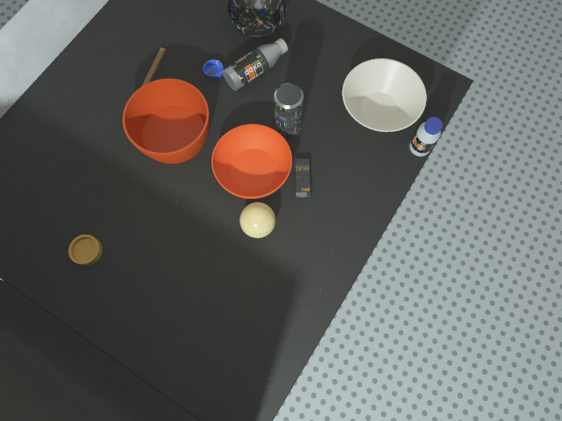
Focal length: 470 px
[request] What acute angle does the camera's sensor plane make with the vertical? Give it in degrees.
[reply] 72
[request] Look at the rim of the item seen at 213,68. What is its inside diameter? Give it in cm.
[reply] 4
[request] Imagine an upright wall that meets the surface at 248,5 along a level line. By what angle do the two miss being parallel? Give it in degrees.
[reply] 39
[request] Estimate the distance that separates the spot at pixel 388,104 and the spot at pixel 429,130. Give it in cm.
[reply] 15
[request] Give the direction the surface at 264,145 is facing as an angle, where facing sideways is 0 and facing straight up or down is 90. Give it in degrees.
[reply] 46
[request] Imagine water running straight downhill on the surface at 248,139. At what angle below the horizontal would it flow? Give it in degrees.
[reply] 50
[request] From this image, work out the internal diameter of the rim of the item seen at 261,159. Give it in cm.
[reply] 15
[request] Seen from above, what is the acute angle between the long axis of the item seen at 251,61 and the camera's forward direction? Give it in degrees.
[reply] 52
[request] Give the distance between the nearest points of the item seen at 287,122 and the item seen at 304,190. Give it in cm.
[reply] 4
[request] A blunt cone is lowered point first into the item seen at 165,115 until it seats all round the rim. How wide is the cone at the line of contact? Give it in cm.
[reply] 16
